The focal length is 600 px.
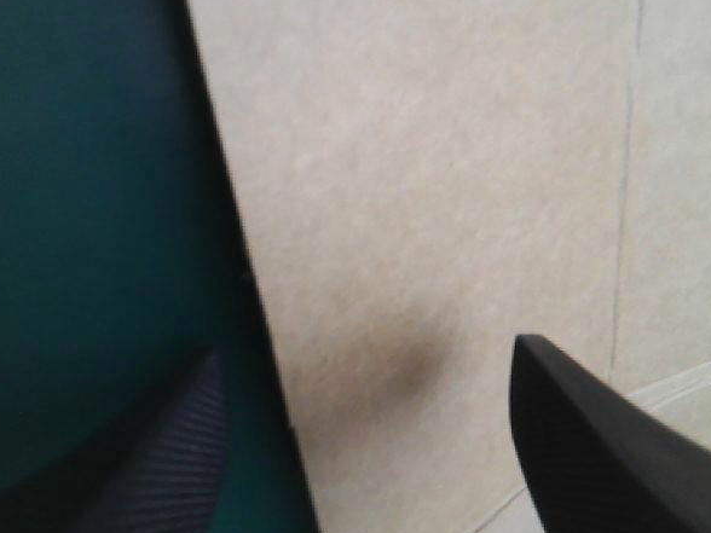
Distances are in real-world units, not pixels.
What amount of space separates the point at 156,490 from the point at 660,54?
15.3 cm

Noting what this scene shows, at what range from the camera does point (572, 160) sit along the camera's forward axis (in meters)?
0.151

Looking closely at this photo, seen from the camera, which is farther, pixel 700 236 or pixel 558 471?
pixel 700 236

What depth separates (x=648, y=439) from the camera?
0.081 metres

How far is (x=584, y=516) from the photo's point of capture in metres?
0.089

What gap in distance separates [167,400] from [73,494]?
24 mm

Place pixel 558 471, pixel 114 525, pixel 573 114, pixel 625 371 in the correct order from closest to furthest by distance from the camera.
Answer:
pixel 114 525, pixel 558 471, pixel 573 114, pixel 625 371

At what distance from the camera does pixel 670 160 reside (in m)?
0.169

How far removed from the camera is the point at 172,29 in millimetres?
105

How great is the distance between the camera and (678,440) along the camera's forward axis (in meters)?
0.081

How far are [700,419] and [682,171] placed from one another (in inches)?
4.17

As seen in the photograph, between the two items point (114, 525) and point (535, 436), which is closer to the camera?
point (114, 525)

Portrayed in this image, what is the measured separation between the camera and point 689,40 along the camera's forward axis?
6.08 inches

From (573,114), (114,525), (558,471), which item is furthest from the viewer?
(573,114)

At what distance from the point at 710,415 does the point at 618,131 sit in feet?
0.436

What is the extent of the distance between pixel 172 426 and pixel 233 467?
63mm

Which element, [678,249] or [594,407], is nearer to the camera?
[594,407]

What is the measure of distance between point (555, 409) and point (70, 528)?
0.069m

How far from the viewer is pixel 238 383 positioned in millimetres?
139

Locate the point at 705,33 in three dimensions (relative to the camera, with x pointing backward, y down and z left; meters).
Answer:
(-0.155, -0.062, -0.093)

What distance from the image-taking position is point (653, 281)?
187 millimetres

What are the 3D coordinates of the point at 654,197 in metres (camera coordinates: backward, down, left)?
(-0.173, -0.020, -0.087)

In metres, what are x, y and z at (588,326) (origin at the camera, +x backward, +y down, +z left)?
(-0.180, 0.018, -0.069)
